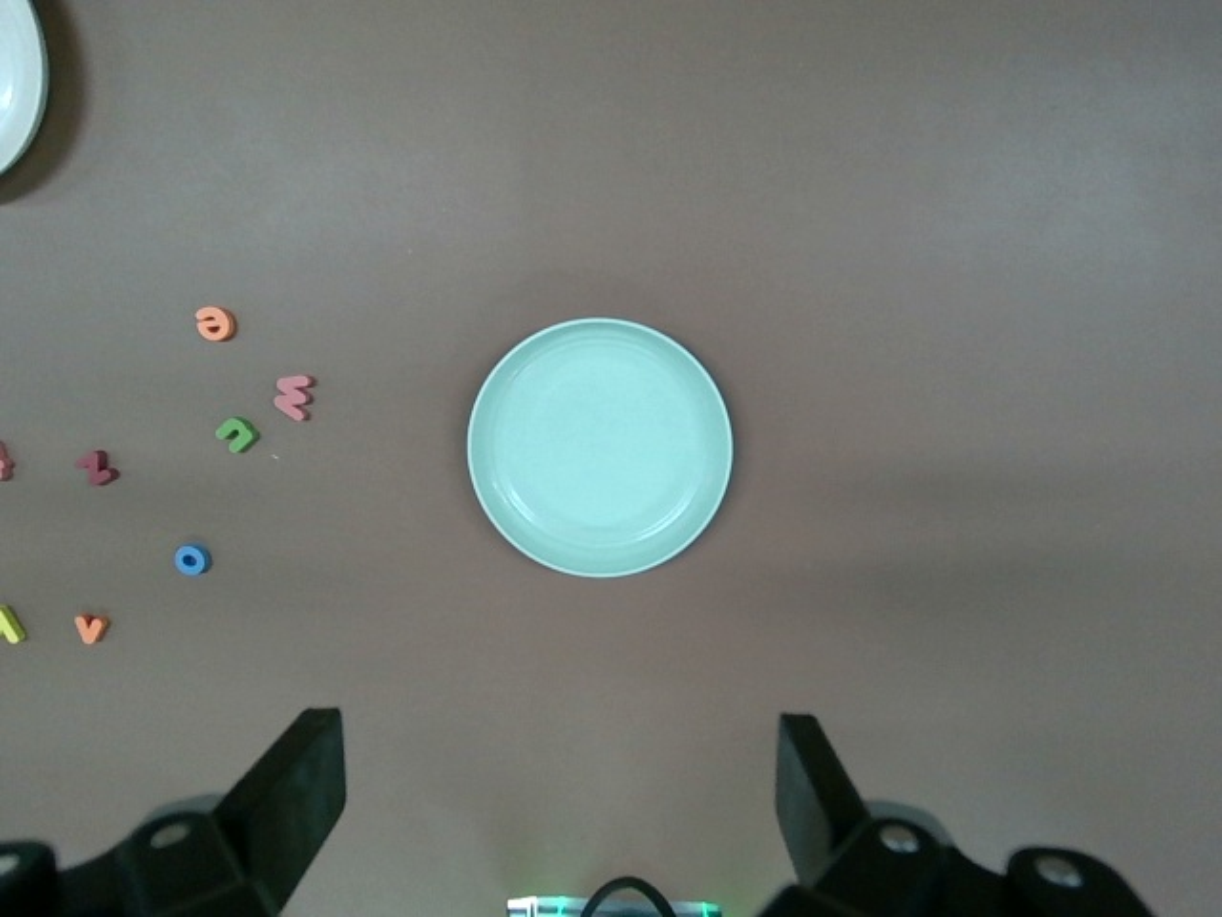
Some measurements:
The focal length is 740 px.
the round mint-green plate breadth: 199 mm
